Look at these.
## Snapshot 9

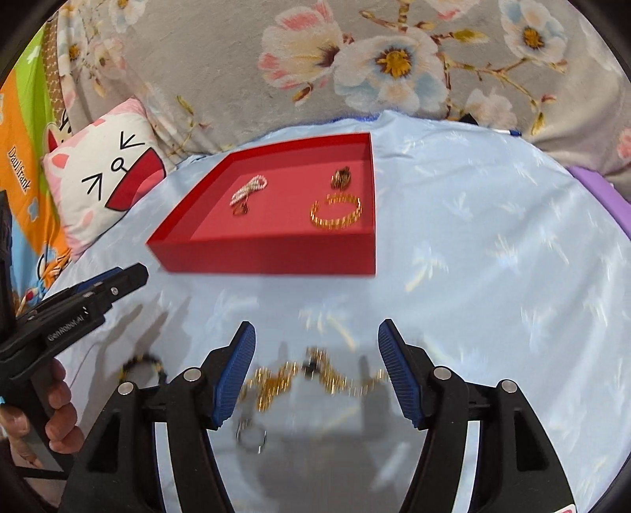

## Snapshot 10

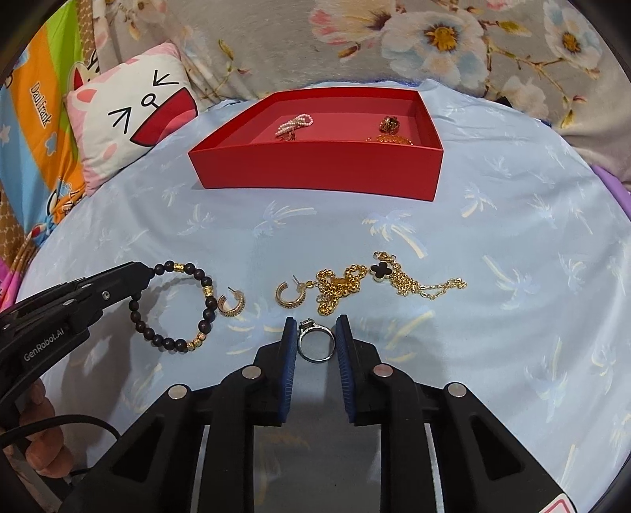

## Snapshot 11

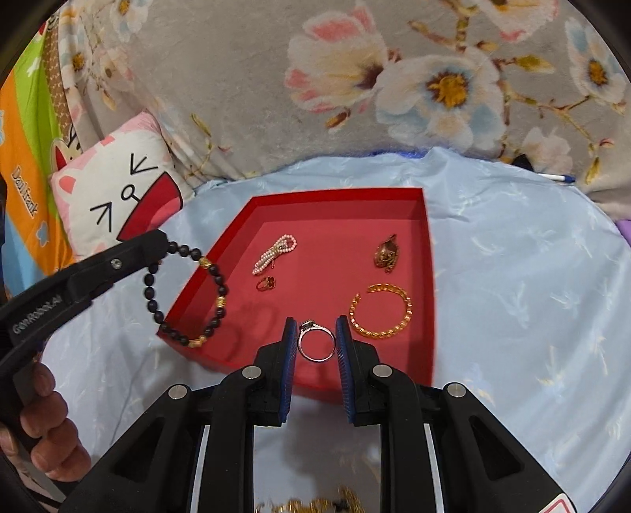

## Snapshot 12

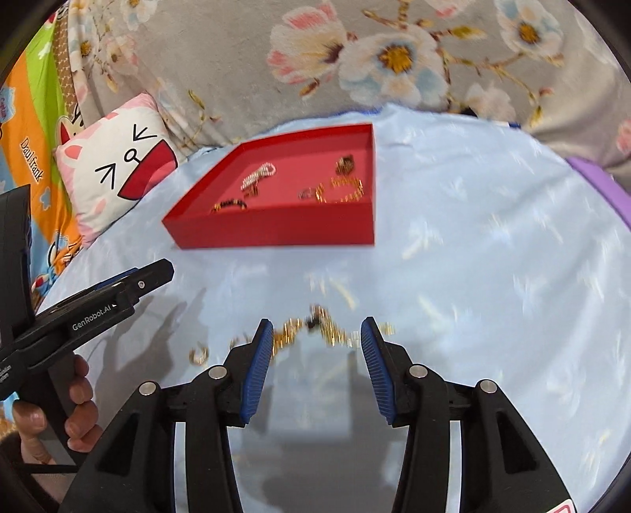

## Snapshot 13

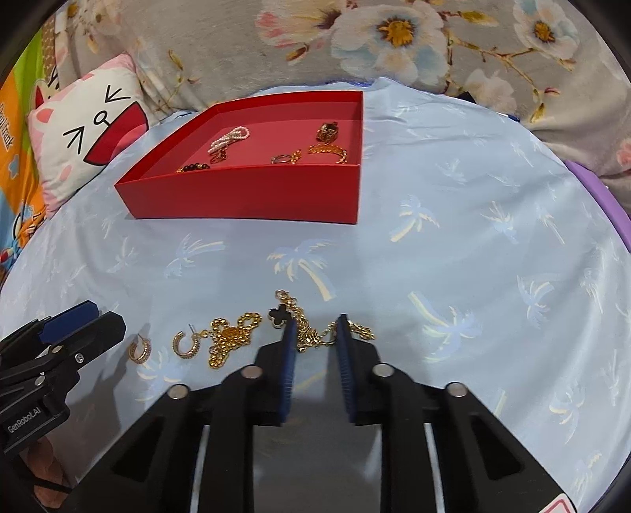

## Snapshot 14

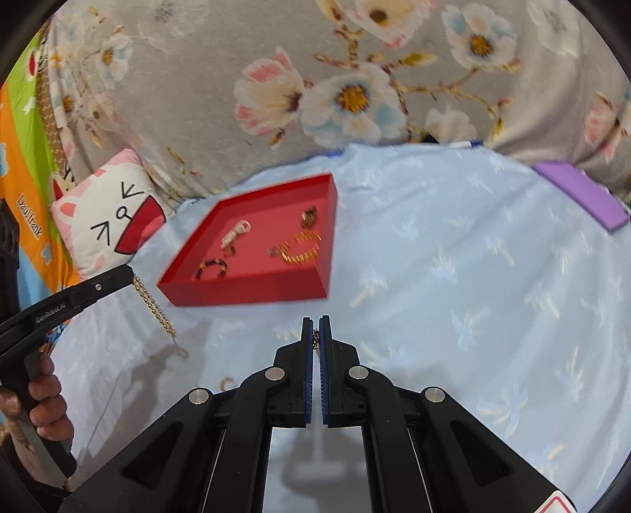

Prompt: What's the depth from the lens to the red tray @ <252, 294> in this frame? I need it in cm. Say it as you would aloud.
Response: Twenty-seven centimetres.

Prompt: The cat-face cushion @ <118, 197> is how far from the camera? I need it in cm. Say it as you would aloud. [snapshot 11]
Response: Thirty-eight centimetres.

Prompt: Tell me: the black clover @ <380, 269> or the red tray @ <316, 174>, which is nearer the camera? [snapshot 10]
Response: The black clover.

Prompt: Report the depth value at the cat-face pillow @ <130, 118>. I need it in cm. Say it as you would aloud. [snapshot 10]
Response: Thirty-five centimetres.

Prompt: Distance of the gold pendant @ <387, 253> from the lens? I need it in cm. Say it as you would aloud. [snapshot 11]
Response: Twenty-five centimetres.

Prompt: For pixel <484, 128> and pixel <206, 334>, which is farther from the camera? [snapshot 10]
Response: Pixel <484, 128>.

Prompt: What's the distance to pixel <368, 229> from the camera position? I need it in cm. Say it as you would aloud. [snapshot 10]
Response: Seventeen centimetres.

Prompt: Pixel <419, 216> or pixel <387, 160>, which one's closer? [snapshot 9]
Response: Pixel <419, 216>.

